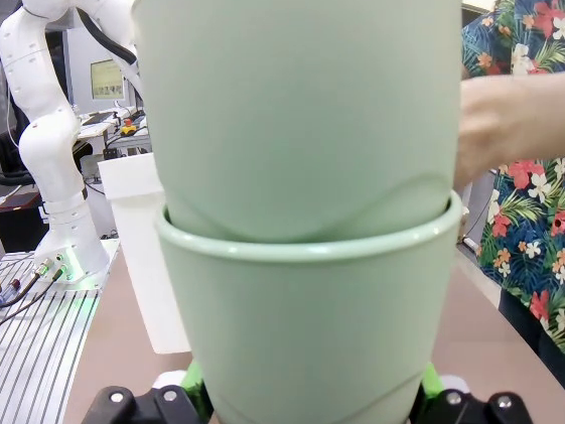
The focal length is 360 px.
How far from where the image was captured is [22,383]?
1.630ft

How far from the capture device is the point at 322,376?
76 mm

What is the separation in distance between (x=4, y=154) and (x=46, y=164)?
7.734 feet

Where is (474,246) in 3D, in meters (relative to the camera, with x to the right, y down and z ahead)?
(1.380, 0.233, 2.325)

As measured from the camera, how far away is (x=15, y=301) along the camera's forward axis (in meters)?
0.673

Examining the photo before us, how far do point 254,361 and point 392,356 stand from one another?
0.033 m

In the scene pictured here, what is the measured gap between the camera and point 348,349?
73mm

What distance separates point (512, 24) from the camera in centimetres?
45.6

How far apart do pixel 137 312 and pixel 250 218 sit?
50.2cm

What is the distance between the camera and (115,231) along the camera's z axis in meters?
2.422

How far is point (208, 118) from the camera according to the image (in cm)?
6.2

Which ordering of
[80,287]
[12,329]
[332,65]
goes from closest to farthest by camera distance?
[332,65] < [12,329] < [80,287]

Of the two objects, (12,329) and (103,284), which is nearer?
(12,329)

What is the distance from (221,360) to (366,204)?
0.170 feet

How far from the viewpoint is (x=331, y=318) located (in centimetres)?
6.9

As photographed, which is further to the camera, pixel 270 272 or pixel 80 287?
pixel 80 287

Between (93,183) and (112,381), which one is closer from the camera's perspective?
(112,381)

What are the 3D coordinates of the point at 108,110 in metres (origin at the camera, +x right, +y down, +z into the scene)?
(-1.616, -0.959, 2.996)

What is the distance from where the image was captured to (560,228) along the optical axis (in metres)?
0.443

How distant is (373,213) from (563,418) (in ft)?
1.468

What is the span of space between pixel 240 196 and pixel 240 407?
0.061m

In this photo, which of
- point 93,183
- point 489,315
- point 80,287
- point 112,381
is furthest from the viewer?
point 93,183

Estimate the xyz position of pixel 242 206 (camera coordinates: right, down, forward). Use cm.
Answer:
(-0.8, -0.1, 6.7)
